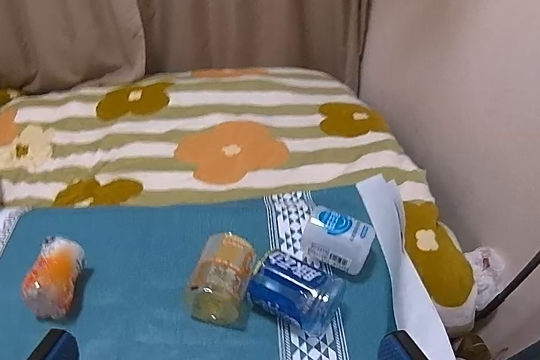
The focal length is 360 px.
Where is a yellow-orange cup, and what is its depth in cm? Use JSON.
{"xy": [222, 275], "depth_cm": 34.7}
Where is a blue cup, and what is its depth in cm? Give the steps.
Location: (294, 290)
Endpoints: (255, 272), (334, 311)
Apparent span = √((334 - 255)² + (311 - 272)²) = 88 px
Actual span ≈ 8.6 cm
Depth = focal length × actual span / apparent span = 360 × 8.6 / 88 = 35.2 cm
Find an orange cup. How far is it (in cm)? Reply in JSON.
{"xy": [54, 278], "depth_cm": 35.9}
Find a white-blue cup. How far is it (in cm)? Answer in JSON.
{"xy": [338, 237], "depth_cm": 37.8}
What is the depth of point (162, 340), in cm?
36.2
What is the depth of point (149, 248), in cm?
45.3
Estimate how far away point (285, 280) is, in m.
0.338
